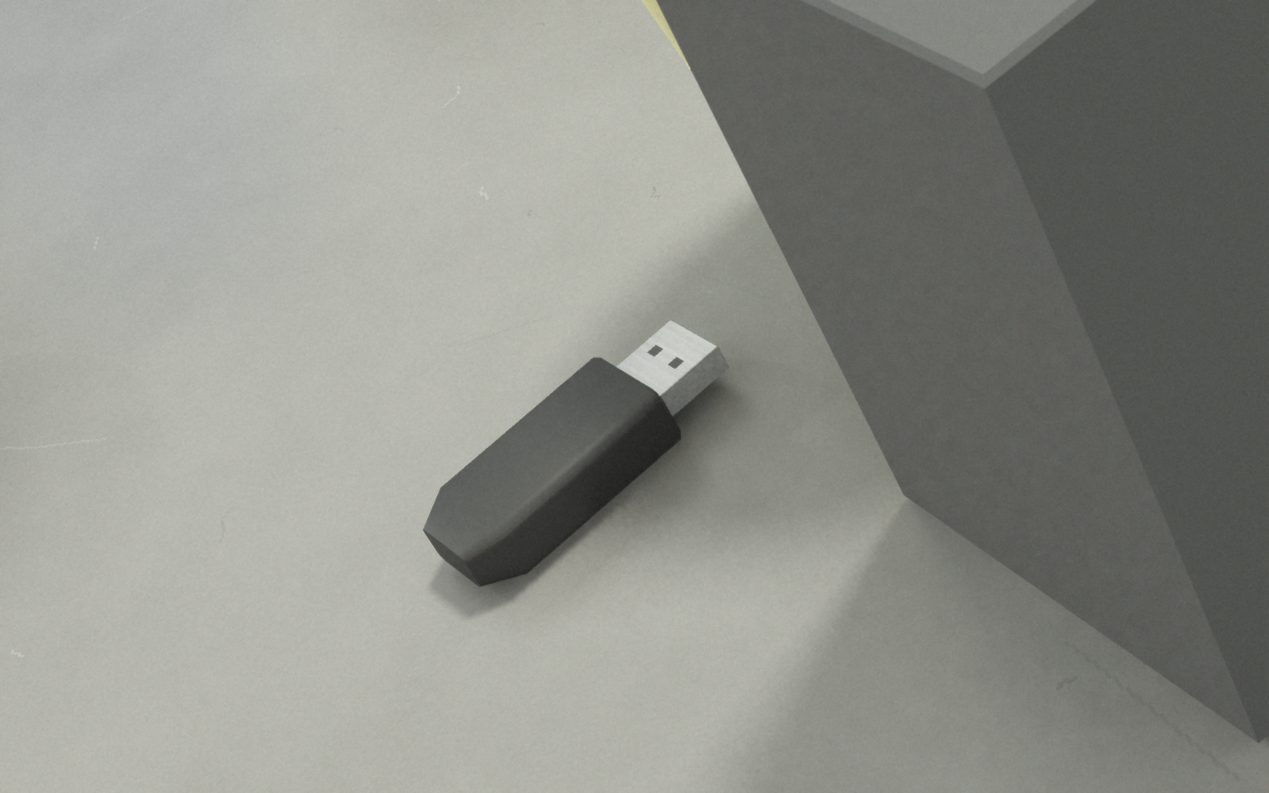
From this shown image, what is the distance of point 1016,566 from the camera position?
34.0 centimetres

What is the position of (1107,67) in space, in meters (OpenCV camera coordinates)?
(0.044, -0.031, 0.257)

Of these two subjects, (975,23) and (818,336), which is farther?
(818,336)

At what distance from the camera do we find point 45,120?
54.2 cm

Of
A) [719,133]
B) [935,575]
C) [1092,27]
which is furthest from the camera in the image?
[719,133]

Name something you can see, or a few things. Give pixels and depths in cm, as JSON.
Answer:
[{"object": "USB stick", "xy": [569, 457], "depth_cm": 38.1}]

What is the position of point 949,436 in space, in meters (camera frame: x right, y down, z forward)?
(0.038, 0.005, 0.328)

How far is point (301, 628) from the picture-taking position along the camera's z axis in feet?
1.292

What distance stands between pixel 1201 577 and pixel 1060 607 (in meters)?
0.046

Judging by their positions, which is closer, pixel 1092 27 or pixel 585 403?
pixel 1092 27

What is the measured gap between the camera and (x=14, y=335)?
48.7 centimetres

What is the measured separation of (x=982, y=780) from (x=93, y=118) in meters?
0.276

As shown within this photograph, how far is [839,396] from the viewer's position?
382mm

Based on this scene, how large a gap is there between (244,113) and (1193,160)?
27.6 centimetres

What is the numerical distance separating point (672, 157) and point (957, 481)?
120mm

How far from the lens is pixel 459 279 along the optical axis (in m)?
0.442

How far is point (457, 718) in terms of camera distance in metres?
0.367

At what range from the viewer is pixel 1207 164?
0.269m
